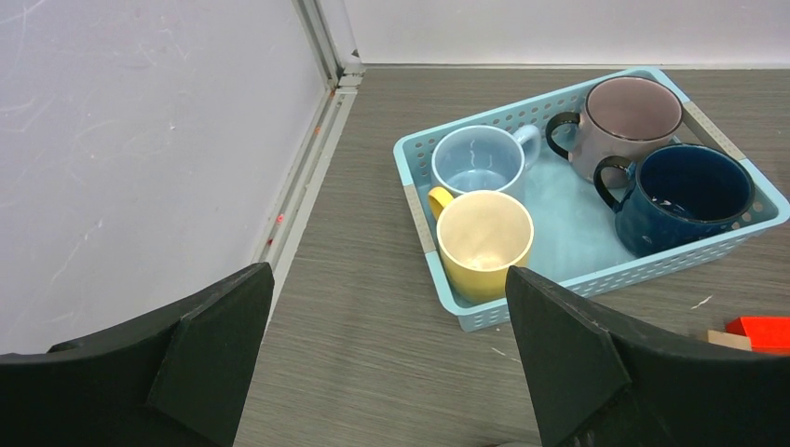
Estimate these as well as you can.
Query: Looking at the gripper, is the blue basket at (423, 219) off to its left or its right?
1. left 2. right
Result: 2. right
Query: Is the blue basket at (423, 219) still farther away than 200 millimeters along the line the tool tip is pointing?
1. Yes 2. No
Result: 2. No
